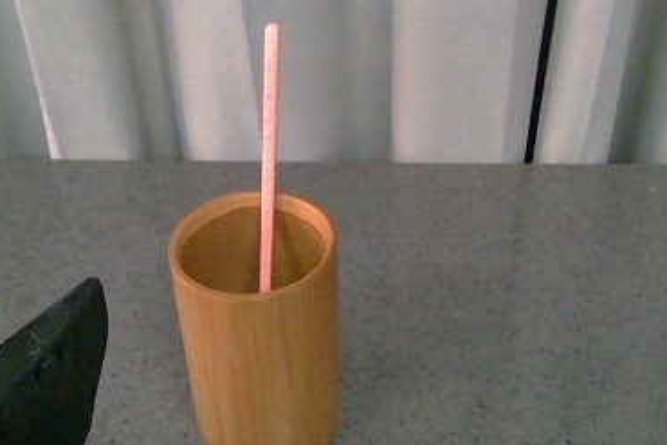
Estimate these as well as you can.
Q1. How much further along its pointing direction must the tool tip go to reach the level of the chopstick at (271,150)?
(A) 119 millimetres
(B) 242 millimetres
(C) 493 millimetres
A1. B

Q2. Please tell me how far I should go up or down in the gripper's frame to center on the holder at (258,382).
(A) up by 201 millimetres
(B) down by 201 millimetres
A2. B

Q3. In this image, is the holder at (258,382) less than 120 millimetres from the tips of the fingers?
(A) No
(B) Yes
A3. A

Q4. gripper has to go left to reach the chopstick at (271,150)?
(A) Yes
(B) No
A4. A

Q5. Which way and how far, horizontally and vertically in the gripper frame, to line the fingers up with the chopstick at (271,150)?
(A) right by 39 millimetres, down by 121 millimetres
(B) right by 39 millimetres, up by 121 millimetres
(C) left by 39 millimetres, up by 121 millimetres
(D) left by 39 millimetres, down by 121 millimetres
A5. D

